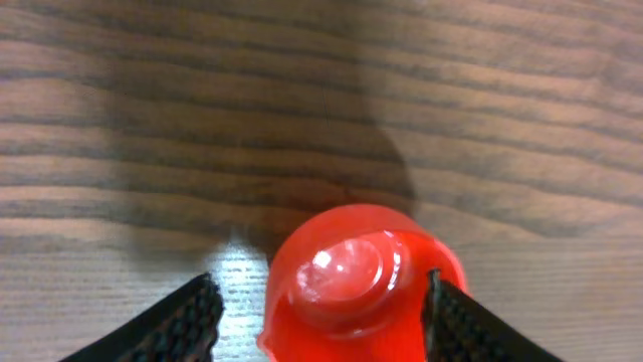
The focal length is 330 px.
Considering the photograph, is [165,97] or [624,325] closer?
[165,97]

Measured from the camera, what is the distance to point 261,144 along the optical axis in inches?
4.51

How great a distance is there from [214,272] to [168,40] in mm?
80

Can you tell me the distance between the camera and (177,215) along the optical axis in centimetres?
11.3

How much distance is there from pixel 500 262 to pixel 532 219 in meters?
0.024

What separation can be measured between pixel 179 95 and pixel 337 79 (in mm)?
53

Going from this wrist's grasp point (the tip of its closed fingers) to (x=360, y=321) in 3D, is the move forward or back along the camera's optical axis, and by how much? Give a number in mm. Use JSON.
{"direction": "forward", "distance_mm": 27}

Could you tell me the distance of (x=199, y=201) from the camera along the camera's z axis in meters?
0.114

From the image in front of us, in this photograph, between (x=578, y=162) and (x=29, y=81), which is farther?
(x=578, y=162)

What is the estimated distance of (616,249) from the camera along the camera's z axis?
158 millimetres

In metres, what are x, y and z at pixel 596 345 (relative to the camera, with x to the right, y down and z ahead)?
(0.141, 0.085, 0.168)

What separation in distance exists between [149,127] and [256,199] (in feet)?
0.140

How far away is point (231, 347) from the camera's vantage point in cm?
12.7

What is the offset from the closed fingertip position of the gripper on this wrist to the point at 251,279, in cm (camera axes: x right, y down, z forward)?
(-2.7, 0.3, 2.8)

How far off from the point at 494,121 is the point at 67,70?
151 mm

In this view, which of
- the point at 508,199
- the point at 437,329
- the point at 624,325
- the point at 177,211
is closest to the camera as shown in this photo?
the point at 437,329

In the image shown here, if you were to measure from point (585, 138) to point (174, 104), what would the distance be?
167 mm

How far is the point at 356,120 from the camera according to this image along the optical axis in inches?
4.70

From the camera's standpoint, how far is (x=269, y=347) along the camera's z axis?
0.093 metres

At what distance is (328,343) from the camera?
0.117 m

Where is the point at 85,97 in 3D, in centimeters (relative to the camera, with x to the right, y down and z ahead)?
(-7.5, -2.6, 10.1)

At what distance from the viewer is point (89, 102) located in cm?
10.2

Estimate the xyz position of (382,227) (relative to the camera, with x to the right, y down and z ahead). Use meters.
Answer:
(0.017, 0.013, 0.094)

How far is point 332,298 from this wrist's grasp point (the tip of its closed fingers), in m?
0.027

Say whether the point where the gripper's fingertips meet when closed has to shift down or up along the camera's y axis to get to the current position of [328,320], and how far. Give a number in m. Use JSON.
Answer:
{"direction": "down", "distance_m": 0.018}

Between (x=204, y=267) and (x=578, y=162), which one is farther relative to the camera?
(x=578, y=162)

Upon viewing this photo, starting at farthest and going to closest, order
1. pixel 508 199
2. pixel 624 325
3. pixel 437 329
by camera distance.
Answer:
pixel 624 325 > pixel 508 199 > pixel 437 329
